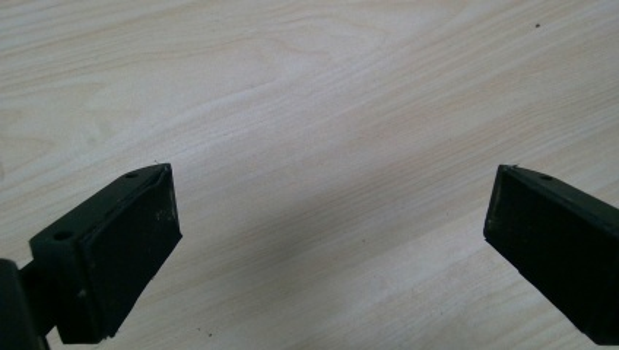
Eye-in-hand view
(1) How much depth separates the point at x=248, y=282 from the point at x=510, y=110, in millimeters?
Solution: Around 33 millimeters
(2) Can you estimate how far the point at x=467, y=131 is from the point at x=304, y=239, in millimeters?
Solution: Around 108 millimeters
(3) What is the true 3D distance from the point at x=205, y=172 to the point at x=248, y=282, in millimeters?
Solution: Around 57 millimeters
